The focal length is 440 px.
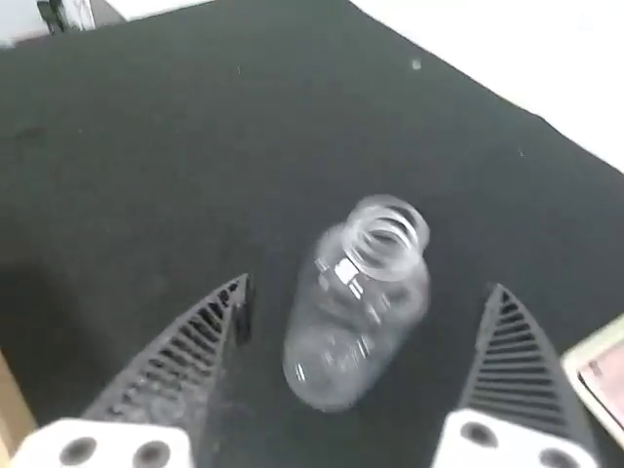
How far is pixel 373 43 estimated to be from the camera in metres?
0.39

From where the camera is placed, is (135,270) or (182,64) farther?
(182,64)

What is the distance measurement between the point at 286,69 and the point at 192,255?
0.19 meters

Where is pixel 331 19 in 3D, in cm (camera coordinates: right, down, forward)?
(2.3, -19.1, 40.9)

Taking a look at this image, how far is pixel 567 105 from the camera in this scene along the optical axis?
0.35m

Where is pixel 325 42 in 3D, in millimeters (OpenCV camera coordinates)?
(17, -160, 386)

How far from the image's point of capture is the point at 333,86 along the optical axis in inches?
13.89

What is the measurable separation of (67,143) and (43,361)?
146 mm

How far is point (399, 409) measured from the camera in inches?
8.18

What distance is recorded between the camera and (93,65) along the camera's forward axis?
1.104 ft

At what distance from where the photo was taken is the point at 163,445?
0.07 metres

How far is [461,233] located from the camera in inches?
10.93

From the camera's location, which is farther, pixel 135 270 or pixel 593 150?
pixel 593 150

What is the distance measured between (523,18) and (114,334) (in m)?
0.37

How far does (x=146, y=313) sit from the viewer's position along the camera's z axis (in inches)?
8.75

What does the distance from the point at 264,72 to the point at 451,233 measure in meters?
0.19

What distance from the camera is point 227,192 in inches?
10.77

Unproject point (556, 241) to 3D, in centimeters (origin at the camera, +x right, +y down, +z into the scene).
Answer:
(15.6, 0.9, 27.8)

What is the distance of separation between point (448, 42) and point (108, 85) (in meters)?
0.30

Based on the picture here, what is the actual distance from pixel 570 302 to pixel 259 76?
10.40 inches
